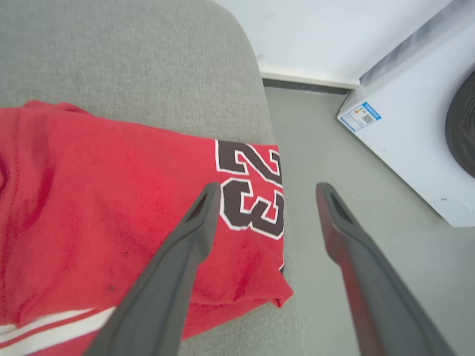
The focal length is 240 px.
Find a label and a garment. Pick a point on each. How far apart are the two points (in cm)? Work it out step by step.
Label: pixel (363, 115), depth: about 74.9 cm
Garment: pixel (73, 234), depth: about 15.3 cm
Offset across the image: about 48.9 cm
Depth offset = 74.9 - 15.3 = 59.6 cm
Total distance = sqrt(offset across the image^2 + depth offset^2) = sqrt(48.9^2 + 59.6^2) = 77.1 cm
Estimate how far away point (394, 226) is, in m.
0.83
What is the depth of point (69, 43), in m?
0.20
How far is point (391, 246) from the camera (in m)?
0.79
